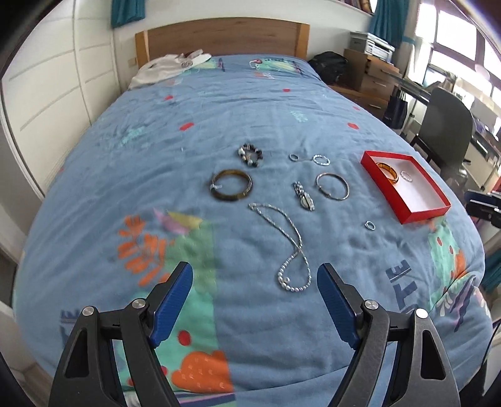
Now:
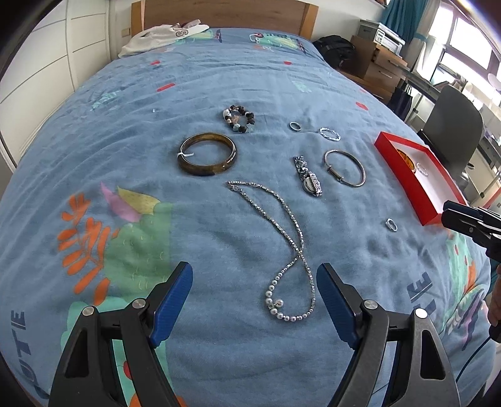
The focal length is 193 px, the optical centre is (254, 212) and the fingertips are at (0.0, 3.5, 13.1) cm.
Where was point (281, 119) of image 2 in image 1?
[283, 152]
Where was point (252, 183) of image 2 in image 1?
[265, 205]
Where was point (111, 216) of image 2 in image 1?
[164, 231]
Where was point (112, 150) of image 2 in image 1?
[156, 183]
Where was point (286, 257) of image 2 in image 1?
[290, 251]
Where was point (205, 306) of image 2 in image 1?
[240, 284]
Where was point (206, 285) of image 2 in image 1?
[240, 270]
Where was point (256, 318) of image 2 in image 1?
[273, 290]
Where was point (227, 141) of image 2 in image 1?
[245, 174]
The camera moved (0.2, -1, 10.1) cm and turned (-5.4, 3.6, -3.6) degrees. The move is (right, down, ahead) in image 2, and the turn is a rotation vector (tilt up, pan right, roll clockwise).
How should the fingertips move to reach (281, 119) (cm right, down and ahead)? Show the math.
Same point in image 1: (283, 152)
Lens distortion: too large to triangulate
Depth by eye ≈ 29.8 cm
Right of the camera ≈ 4.7 cm
Down from the camera ≈ -16.0 cm
Offset = (right, down, depth) − fingertips = (4.7, -16.0, 29.8) − (0.0, 3.5, 13.1) = (4.7, -19.5, 16.7) cm
Between the fingers? no
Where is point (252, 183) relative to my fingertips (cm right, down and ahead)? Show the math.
Same point in image 1: (265, 205)
Lens distortion: small
Without the rotation = (265, 205) rotated by (5.4, -3.6, 3.6) degrees = (254, 187)
Disparity in y = 187 − 183 = 4 px, too small to triangulate
Depth by eye ≈ 21.6 cm
Right of the camera = (x − centre x) × depth ÷ focal length = (252 − 254) × 21.6 ÷ 193 = -0.2 cm
Down from the camera = (y − centre y) × depth ÷ focal length = (183 − 212) × 21.6 ÷ 193 = -3.2 cm
Offset = (right, down, depth) − fingertips = (-0.2, -3.2, 21.6) − (0.0, 3.5, 13.1) = (-0.2, -6.7, 8.5) cm
Between the fingers? no
